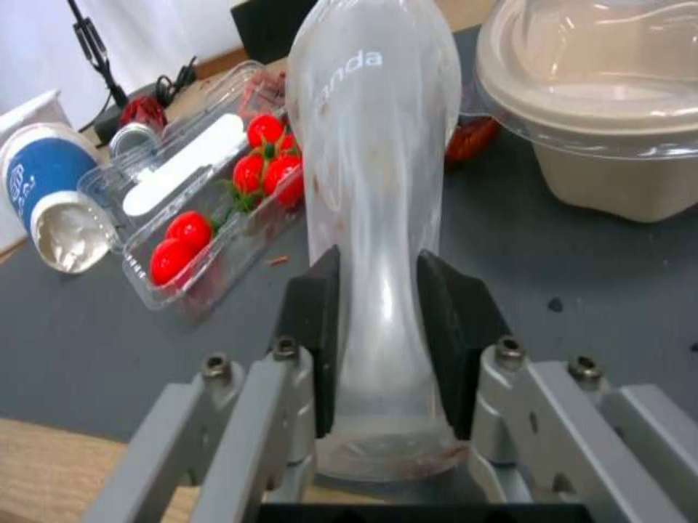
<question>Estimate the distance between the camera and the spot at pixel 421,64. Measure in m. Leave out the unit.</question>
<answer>0.132</answer>
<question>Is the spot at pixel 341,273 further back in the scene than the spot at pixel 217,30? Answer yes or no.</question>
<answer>No.</answer>
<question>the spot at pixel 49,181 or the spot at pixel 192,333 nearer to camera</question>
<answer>spot at pixel 192,333</answer>
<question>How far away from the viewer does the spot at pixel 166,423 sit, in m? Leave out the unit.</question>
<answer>0.069</answer>
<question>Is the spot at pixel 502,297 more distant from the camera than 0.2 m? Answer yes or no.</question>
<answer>No.</answer>
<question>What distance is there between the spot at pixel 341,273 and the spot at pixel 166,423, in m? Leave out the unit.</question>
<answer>0.067</answer>
